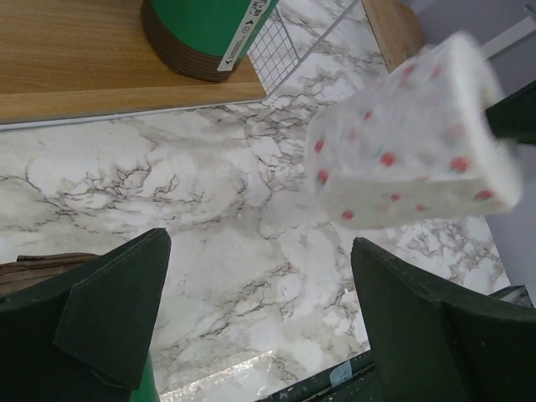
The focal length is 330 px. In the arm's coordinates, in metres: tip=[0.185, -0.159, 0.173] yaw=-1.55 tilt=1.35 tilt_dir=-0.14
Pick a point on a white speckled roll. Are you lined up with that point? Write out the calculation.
White speckled roll: at (404, 152)
Where the gripper would land if it went straight down: (151, 293)
Error right in the image ≈ 0.078 m
Error up in the image ≈ 0.060 m
Image right, in the arm's axes = (cos(yaw), sin(yaw)) = (cos(-1.55), sin(-1.55)) = (0.021, -1.000)
Image up, in the arm's axes = (-sin(yaw), cos(yaw)) = (1.000, 0.021)
Move = error right * image right + error up * image up = 0.078 * (0.021, -1.000) + 0.060 * (1.000, 0.021) = (0.062, -0.077) m
Target = tip + move = (0.185, -0.159) + (0.062, -0.077) = (0.247, -0.236) m
Length of the move = sqrt(0.062^2 + (-0.077)^2) = 0.099 m
Lined up (within 0.02 m)? 0.099 >= 0.02, so no
